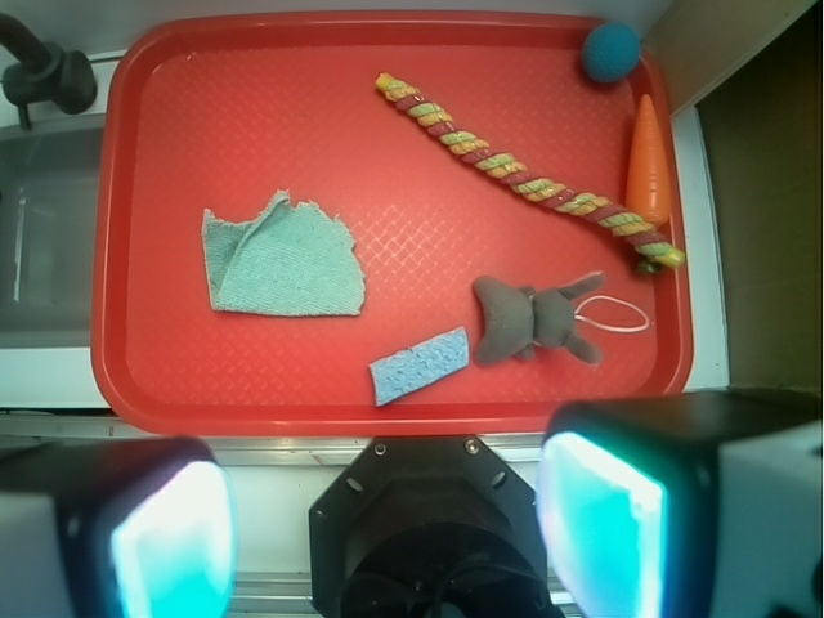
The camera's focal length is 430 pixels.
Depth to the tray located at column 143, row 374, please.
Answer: Maybe 28.9 cm.
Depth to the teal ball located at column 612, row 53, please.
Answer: Maybe 28.6 cm.
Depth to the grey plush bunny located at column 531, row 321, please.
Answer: Maybe 26.6 cm.
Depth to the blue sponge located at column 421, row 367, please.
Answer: Maybe 27.2 cm.
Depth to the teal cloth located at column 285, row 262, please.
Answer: Maybe 28.0 cm.
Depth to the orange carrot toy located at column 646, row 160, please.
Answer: Maybe 28.6 cm.
